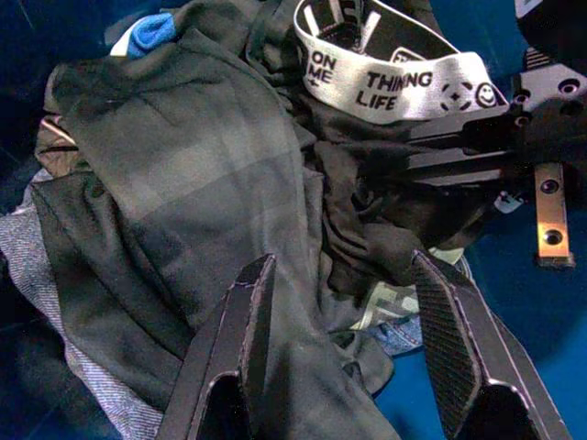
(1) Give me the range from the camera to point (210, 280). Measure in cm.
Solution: 14.4
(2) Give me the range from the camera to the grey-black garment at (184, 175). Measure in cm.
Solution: 15.6
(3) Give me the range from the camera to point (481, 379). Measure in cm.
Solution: 6.6
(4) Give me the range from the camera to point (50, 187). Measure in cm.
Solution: 15.7
